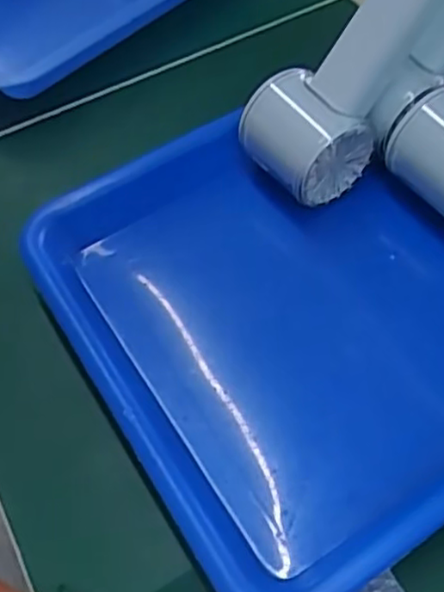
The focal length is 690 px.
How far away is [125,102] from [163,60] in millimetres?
40

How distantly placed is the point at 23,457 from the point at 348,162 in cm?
22.8

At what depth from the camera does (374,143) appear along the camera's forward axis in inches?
14.82

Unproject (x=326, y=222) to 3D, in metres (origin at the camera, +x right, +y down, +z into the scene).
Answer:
(0.062, -0.044, 0.406)

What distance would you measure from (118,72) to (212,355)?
20.7 cm

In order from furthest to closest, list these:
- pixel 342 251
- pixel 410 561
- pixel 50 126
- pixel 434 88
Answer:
pixel 50 126, pixel 342 251, pixel 434 88, pixel 410 561

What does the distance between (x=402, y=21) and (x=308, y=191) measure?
10.0 centimetres

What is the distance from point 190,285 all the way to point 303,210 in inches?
3.15

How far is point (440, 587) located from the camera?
28.1 cm

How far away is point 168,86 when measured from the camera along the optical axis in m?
0.50

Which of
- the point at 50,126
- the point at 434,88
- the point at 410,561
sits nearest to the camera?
the point at 410,561

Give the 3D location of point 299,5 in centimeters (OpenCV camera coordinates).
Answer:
(5.7, -21.5, 50.6)

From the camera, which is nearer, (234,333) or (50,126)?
(234,333)

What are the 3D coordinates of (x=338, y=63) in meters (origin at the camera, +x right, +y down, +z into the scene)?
(0.063, -0.125, 0.367)

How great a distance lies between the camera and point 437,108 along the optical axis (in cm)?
36.3

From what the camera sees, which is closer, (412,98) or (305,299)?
(412,98)

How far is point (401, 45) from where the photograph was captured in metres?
0.36

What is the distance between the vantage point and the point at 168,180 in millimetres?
397

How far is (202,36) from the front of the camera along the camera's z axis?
0.48m

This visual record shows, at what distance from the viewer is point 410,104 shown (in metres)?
0.37

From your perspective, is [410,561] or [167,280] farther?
[167,280]

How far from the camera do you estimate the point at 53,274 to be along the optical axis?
0.36 metres

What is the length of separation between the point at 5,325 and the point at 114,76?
193 millimetres
